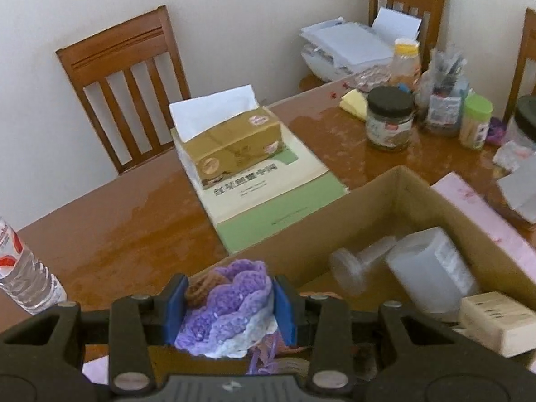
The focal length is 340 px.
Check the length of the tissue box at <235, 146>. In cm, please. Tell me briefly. Probably 13.1 centimetres.
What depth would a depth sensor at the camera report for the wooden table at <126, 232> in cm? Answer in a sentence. The camera is 47.1 centimetres from the wooden table at <126, 232>.
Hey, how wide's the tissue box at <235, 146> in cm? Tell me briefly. roughly 7.2 centimetres
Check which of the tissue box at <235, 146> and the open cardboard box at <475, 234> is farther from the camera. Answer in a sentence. It would be the tissue box.
